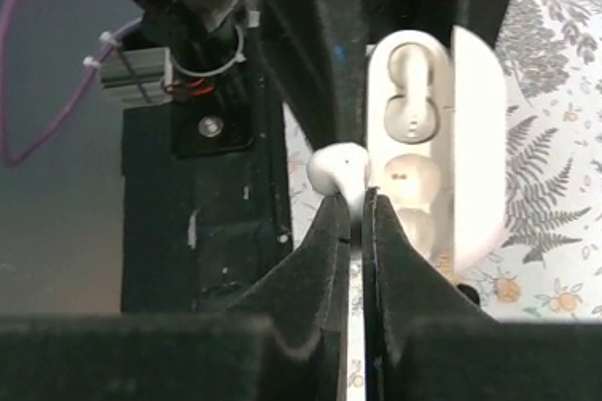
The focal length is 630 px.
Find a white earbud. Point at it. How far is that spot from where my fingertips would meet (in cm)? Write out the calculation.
Where the fingertips would meet: at (359, 208), depth ≈ 14.9 cm
White earbud: at (338, 169), depth ≈ 14.6 cm
Forward = object depth − fingertip depth = 14.6 − 14.9 = -0.3 cm
Right of the fingertips ≈ -0.5 cm
Down from the fingertips ≈ -0.9 cm
Total distance = √(forward² + right² + down²) = √((-0.3)² + (-0.5)² + (-0.9)²) = 1.1 cm
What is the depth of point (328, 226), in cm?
11.9
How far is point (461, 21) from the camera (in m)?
0.179
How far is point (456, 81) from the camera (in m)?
0.162
